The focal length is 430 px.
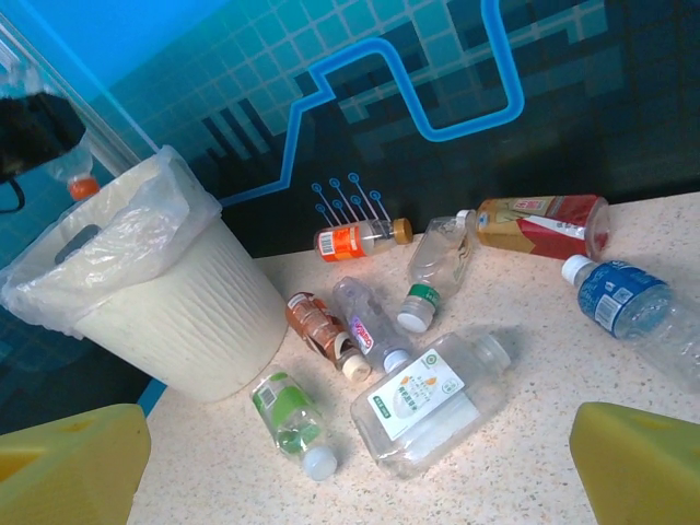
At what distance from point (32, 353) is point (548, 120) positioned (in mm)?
800

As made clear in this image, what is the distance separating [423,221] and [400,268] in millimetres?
86

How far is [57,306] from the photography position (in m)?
0.484

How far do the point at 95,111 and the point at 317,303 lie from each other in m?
0.526

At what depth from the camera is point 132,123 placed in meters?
0.727

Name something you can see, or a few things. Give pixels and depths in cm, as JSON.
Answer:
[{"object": "table", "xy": [536, 448], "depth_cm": 37.7}]

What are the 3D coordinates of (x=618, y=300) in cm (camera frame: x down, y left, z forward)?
(2.9, -23.3, 37.1)

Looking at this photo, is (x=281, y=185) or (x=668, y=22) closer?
(x=668, y=22)

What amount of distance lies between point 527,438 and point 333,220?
463 mm

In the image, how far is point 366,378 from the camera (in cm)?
53.0

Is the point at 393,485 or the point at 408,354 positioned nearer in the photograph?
the point at 393,485

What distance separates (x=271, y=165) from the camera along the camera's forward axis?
69.3 cm

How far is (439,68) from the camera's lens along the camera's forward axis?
489 millimetres

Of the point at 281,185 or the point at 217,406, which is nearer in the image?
the point at 217,406

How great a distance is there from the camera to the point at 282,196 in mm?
737

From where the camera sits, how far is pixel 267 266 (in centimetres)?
86.0

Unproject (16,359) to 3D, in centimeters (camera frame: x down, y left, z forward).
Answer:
(14.0, 50.6, 64.0)

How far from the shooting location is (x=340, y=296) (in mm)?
587
